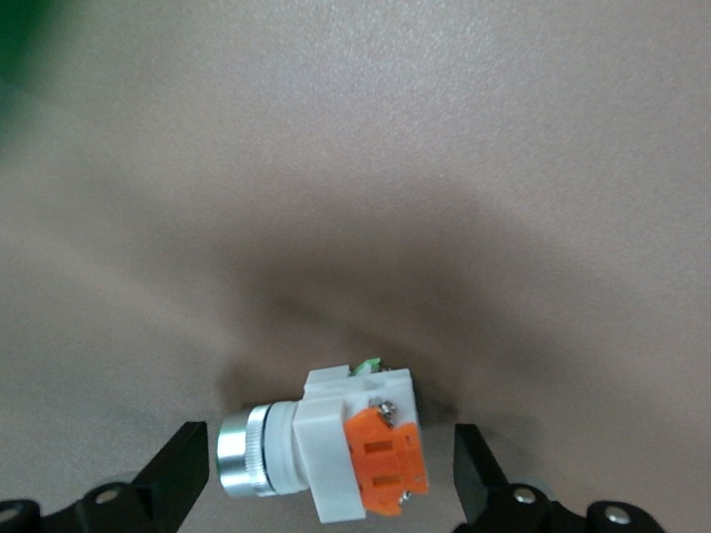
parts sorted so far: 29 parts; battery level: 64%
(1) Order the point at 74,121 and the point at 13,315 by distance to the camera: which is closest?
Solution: The point at 74,121.
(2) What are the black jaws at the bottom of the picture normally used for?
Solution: They are used to grip and hold objects.
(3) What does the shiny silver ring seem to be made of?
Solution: Metal, or metal-look plastic
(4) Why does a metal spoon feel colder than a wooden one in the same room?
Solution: Metal conducts heat away from your hand faster than wood does.
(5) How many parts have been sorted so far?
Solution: 29 parts
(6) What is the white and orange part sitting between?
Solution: Two black gripper fingers
